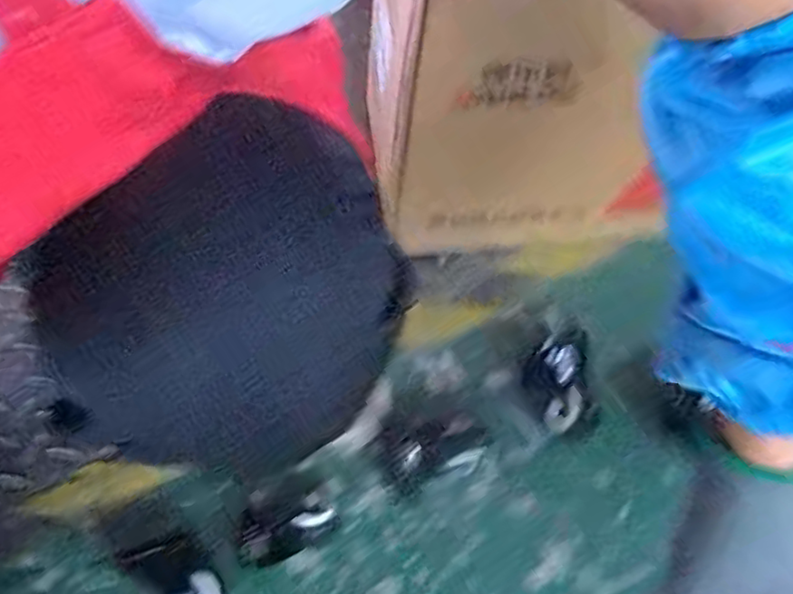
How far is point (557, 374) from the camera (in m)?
0.546
